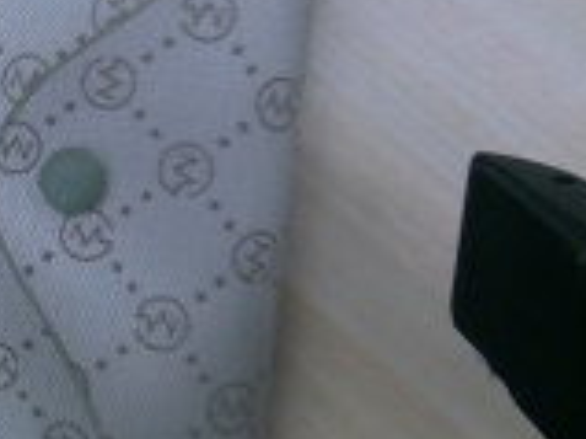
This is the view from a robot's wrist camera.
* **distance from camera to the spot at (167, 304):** 125mm
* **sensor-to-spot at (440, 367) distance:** 154mm
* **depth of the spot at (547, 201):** 90mm
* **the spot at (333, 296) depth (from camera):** 153mm
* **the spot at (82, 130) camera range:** 121mm
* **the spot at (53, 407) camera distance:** 132mm
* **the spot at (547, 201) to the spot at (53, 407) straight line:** 85mm
